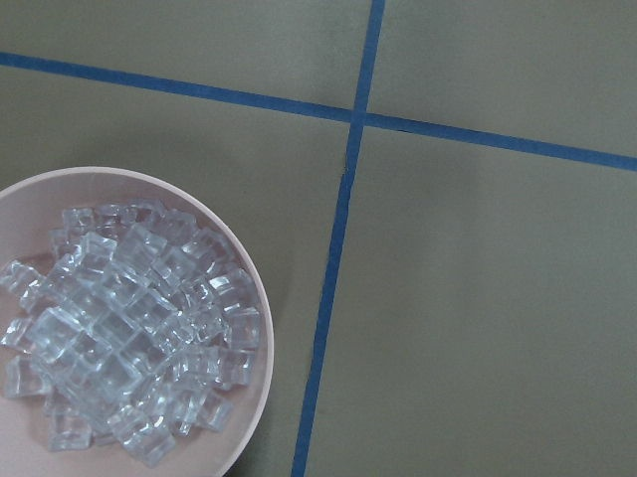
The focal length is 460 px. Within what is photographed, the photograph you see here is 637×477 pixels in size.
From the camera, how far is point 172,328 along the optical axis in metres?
0.29

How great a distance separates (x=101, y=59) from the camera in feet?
1.16

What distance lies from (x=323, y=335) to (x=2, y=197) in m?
0.23

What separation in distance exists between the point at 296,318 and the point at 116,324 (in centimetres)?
12.6

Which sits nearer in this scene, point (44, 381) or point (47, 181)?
point (47, 181)

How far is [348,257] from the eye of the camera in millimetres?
353

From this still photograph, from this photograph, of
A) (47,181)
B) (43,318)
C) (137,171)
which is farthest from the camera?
(137,171)

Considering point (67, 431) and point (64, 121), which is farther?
point (64, 121)

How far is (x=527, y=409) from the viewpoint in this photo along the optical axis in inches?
13.89

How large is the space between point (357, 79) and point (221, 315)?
204 mm

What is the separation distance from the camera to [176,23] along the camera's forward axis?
35.4 centimetres

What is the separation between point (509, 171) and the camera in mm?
354

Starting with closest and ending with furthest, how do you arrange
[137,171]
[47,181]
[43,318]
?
1. [47,181]
2. [43,318]
3. [137,171]

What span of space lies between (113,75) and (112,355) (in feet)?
0.69

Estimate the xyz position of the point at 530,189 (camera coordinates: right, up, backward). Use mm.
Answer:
(162, 37, -354)

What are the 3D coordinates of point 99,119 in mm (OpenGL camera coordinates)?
(-169, 90, -353)

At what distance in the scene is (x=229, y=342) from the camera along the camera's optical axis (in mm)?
302

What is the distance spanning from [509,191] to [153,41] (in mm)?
297

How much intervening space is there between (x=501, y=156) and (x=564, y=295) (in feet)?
0.39

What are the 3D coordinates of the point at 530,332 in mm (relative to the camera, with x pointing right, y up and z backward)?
(162, -73, -353)

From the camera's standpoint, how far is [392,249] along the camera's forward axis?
0.35m

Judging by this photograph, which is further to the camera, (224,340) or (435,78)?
(435,78)

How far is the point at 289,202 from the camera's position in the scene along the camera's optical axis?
353 mm
